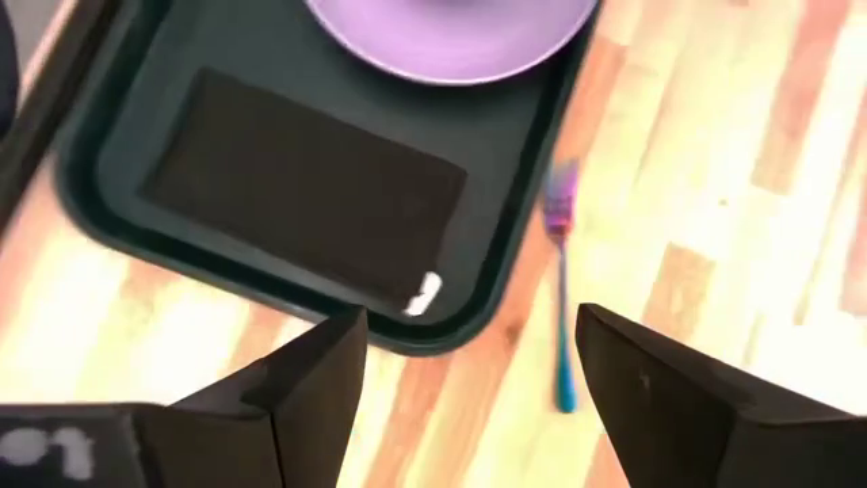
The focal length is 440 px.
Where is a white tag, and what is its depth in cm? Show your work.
Position in the image: (423, 294)
Edges: (411, 316), (437, 274)
Apparent size = sqrt((437 - 411)^2 + (316 - 274)^2) = 49 px
Real size: about 3.9 cm
Depth = focal length * real size / apparent size = 440 * 3.9 / 49 = 35.0 cm
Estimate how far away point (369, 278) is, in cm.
33.8
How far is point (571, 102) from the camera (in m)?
0.367
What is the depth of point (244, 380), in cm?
6.7
